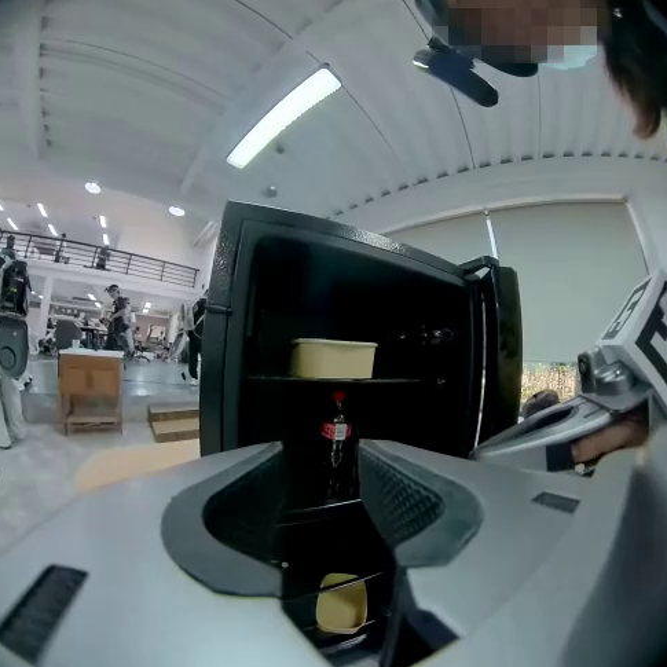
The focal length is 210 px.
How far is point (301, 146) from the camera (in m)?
1.448
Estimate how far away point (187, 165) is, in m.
1.424
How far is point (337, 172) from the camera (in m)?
1.784
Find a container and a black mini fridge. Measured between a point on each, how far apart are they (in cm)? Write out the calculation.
Container: pixel (315, 356), depth ~ 27.2 cm
Black mini fridge: pixel (468, 347), depth ~ 28.1 cm
Difference in the image plane ~ 23.1 cm
Depth difference = 28.1 - 27.2 = 0.9 cm
Total distance = sqrt(difference in the image plane**2 + depth difference**2) = sqrt(23.1**2 + 0.9**2) = 23.1 cm
